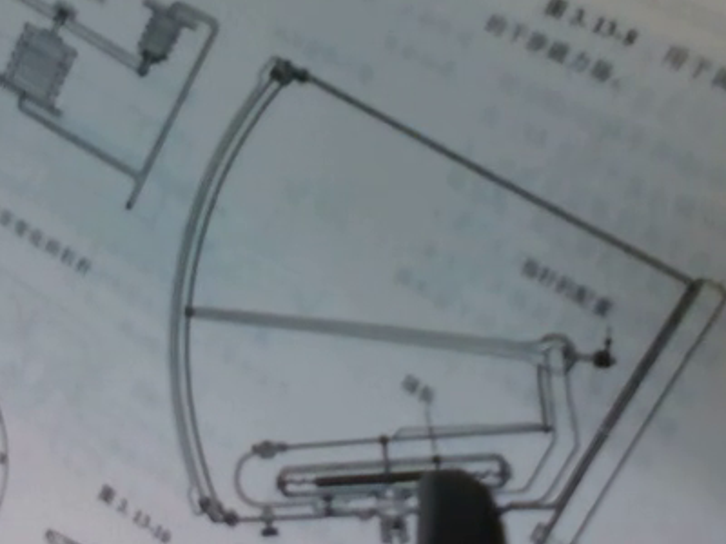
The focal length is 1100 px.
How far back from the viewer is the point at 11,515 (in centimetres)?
18.6

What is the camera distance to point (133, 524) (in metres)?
0.179

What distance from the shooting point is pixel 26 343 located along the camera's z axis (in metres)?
0.186

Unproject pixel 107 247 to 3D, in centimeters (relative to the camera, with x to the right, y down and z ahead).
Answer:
(-4.3, -0.4, 18.2)

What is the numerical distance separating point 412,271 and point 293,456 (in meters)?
0.034

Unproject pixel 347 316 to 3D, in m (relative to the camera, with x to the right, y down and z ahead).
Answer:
(-0.002, 0.007, 0.170)

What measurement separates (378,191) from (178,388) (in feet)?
0.151

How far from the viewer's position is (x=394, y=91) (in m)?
0.170

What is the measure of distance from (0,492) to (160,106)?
72 mm

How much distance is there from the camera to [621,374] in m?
0.156

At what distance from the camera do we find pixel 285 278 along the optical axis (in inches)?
6.83

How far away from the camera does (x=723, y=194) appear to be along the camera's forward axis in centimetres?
15.3

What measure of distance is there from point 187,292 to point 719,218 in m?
0.081

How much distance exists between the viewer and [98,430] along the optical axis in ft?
0.595

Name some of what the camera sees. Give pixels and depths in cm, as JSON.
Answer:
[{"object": "quarter-circle sketch", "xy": [421, 340], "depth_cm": 16.6}]

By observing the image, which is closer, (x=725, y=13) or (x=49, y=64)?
(x=725, y=13)
